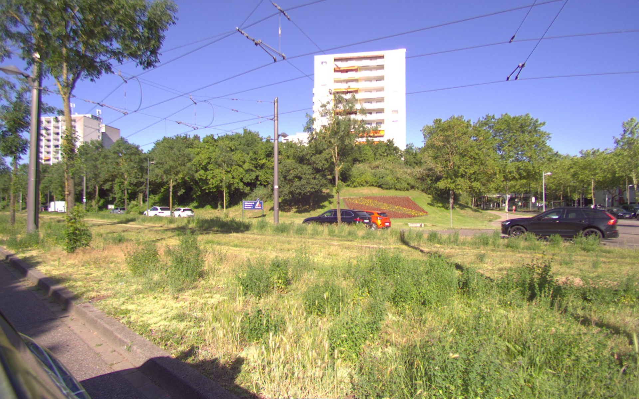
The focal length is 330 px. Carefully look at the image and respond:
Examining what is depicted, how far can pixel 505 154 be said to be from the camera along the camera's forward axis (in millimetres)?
73319

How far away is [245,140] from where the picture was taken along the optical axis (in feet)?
182

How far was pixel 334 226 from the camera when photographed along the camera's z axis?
16.3 metres

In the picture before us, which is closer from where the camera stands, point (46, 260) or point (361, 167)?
point (46, 260)

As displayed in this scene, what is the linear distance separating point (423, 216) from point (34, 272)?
34521 mm

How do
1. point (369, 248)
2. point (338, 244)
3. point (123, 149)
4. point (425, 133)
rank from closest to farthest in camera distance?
point (369, 248)
point (338, 244)
point (123, 149)
point (425, 133)

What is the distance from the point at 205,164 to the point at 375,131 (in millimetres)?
31083

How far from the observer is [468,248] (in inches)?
453

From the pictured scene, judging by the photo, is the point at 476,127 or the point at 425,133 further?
the point at 425,133

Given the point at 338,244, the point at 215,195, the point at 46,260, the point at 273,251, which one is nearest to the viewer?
the point at 46,260

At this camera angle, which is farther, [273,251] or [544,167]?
[544,167]

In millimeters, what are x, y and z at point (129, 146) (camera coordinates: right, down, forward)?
(-20962, -5689, 37578)

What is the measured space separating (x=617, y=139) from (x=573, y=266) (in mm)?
56232

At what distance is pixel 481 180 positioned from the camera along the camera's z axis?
129ft

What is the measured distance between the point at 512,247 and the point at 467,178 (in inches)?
1282

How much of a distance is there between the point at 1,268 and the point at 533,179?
80383 mm

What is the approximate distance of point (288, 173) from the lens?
38956mm

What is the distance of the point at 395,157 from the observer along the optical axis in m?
56.2

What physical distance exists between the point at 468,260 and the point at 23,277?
34.0 feet

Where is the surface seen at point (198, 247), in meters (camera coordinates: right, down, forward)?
(-2.96, 1.21, 8.48)

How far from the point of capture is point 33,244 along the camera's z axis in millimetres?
10507

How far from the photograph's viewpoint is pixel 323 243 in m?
12.4

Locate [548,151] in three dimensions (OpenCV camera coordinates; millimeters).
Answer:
(46688, -9169, 66276)
